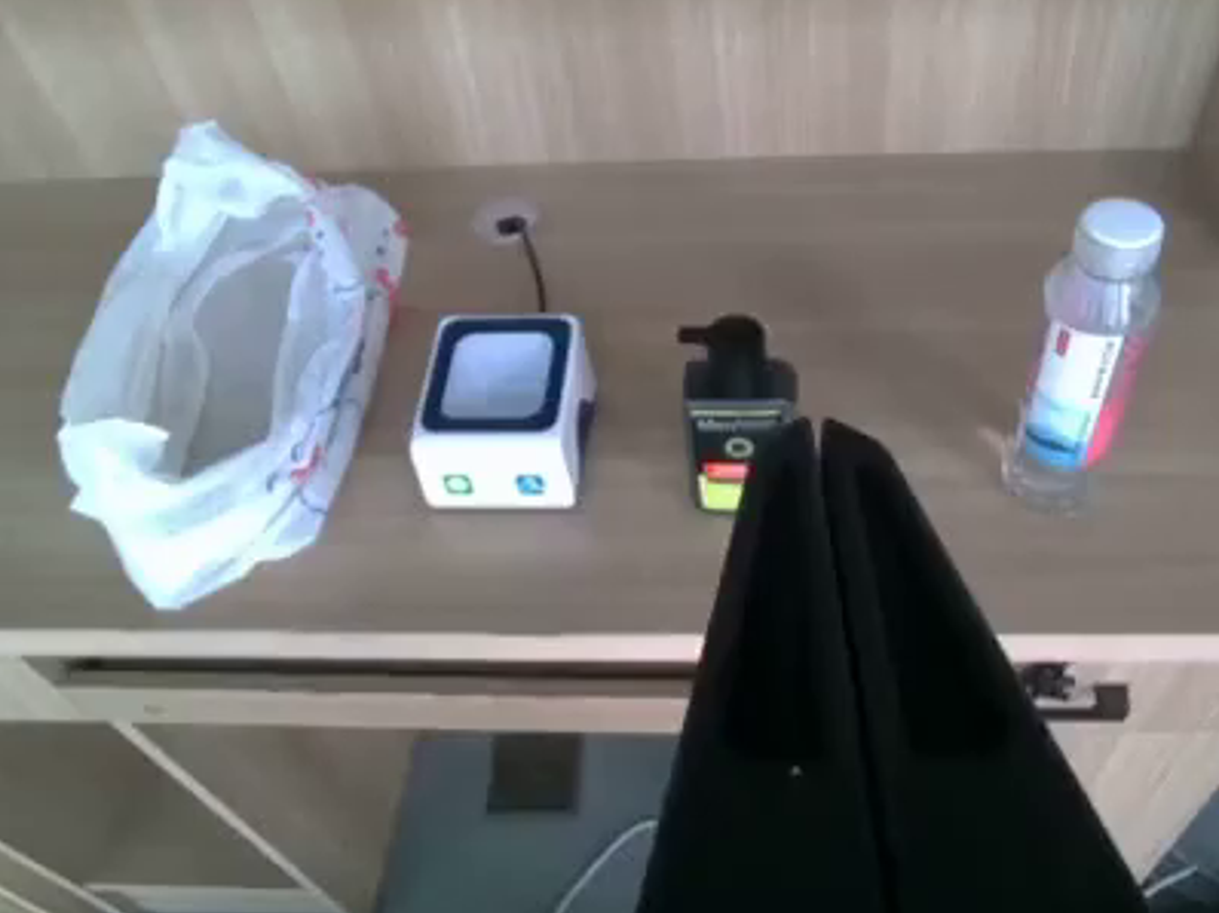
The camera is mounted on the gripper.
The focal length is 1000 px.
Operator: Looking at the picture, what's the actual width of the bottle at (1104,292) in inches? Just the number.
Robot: 1.9
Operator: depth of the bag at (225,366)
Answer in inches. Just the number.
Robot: 28.2
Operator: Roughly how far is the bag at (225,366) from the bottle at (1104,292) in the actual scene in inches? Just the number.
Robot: 23.4
